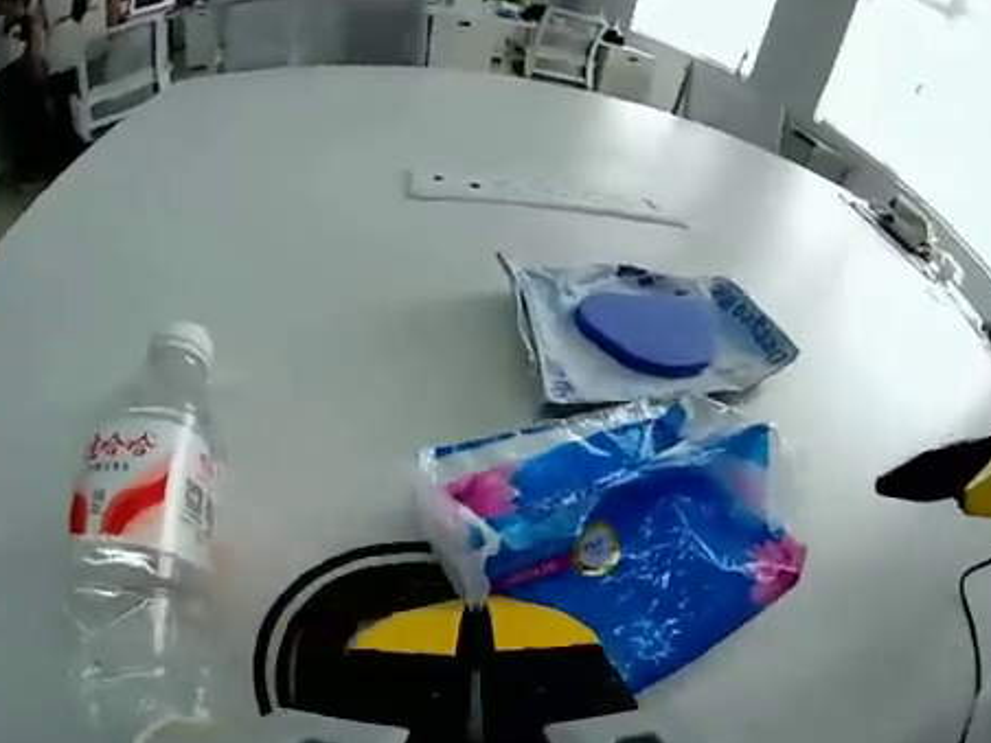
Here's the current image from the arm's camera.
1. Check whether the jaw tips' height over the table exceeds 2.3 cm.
Yes.
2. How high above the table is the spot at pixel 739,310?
2.0 cm.
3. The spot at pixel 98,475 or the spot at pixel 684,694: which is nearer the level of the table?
The spot at pixel 684,694.
